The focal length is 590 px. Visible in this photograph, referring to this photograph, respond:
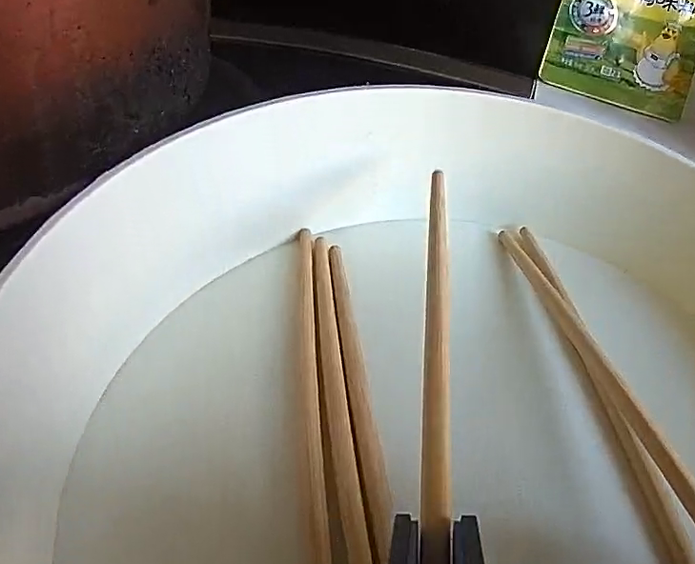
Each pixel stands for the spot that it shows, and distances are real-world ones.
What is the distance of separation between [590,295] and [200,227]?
149 millimetres

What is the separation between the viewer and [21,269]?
0.430ft

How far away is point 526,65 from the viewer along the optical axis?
39.7cm

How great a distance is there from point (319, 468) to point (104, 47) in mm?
138

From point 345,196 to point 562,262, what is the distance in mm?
91

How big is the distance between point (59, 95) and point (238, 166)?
65 millimetres

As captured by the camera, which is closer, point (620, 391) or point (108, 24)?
point (108, 24)

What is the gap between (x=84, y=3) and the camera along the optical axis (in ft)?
0.46

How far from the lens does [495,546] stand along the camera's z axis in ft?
0.47

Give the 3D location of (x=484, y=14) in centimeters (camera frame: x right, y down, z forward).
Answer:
(9.0, -19.5, 38.1)

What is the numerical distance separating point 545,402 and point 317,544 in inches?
3.49

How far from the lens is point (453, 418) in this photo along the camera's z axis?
17.4cm

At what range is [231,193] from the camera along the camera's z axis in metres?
0.20

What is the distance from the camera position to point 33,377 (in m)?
0.14

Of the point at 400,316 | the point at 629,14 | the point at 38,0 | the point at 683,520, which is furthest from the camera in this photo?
the point at 629,14

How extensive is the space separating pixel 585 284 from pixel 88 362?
0.18m

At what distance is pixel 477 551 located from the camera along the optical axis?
3.77 inches

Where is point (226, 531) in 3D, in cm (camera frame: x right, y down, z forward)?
(-3.4, 6.5, 14.4)

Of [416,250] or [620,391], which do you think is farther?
[416,250]

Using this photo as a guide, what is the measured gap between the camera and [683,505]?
141 mm

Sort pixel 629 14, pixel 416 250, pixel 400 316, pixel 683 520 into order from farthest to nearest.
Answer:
pixel 629 14
pixel 416 250
pixel 400 316
pixel 683 520

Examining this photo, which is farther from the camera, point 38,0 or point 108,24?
point 108,24

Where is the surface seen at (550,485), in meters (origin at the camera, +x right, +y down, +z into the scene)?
(0.060, 0.060, 0.159)
